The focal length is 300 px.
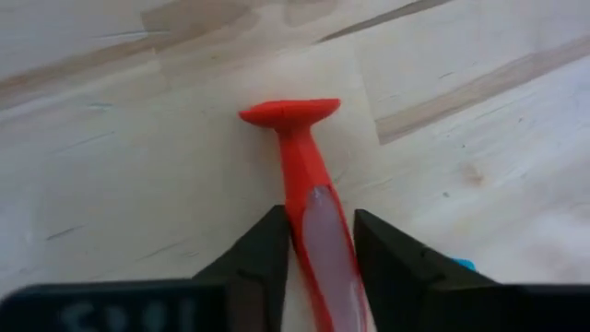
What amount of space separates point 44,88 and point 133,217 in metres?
0.041

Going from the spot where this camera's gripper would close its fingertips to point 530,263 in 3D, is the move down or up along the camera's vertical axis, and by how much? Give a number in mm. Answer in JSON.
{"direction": "down", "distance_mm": 32}

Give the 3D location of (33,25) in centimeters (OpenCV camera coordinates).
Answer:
(-6.6, -3.6, 7.4)

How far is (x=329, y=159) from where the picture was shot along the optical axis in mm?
108

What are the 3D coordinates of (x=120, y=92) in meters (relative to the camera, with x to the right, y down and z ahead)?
(-0.050, -0.021, 0.083)

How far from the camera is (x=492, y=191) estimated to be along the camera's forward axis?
13.9 cm

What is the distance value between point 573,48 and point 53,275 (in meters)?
0.223

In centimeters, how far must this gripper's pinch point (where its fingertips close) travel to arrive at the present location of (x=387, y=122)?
4.4

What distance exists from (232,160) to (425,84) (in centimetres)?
7.8

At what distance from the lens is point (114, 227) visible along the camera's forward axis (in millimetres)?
90

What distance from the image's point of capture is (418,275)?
0.202ft

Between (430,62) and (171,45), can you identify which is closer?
(171,45)

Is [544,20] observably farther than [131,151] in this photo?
Yes

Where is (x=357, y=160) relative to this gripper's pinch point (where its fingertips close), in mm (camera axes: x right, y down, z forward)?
(12, -23, 2)

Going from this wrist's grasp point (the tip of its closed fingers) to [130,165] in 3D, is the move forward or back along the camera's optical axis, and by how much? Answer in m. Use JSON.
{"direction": "back", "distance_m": 0.022}

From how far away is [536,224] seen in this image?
0.508ft

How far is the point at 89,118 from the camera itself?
0.082 meters

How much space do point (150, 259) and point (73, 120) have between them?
1.85 inches

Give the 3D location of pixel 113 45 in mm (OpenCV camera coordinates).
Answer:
(-50, -33, 80)

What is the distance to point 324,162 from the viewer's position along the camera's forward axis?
0.108m

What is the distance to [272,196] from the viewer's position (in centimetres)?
10.4

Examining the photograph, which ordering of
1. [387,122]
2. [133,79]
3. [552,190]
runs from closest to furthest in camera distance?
[133,79]
[387,122]
[552,190]

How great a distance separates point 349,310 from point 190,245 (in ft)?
0.192

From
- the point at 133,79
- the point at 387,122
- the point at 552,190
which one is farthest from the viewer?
the point at 552,190

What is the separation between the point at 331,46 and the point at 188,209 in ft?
0.234

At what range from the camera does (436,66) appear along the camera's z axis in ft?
0.376

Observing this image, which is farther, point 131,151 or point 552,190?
point 552,190
